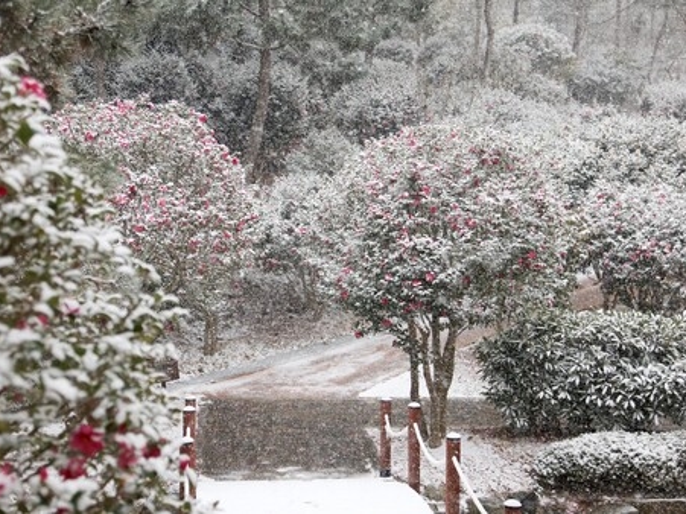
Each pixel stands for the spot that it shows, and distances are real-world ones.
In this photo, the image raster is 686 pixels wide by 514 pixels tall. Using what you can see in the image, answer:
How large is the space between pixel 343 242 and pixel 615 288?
6353 mm

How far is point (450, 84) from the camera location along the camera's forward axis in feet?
83.5

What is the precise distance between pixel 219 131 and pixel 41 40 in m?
16.5

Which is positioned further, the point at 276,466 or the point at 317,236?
the point at 317,236

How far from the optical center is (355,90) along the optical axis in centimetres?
2337

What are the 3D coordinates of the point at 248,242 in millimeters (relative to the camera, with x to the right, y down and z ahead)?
(-1724, -264, 14006)

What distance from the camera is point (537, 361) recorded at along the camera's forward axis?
410 inches

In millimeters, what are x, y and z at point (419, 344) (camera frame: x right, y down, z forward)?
(984, 1135, 10022)

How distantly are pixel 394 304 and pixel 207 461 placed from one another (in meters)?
2.98

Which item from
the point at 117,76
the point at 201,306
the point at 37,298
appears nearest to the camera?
the point at 37,298

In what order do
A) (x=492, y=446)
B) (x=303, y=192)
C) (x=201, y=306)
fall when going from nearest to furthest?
(x=492, y=446) → (x=201, y=306) → (x=303, y=192)

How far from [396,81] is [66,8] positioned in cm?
1889

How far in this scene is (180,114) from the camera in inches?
556

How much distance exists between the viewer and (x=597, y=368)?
10271mm

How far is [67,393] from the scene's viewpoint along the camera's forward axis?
2167 millimetres

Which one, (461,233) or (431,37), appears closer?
(461,233)

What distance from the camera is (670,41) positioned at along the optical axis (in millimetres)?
36901

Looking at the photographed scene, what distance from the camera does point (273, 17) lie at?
19.8m

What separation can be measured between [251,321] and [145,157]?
664cm

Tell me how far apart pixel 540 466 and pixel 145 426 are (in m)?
7.20

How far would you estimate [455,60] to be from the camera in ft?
86.0

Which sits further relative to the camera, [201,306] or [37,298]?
[201,306]

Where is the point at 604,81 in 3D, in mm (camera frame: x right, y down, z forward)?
(9737, -6545, 29006)
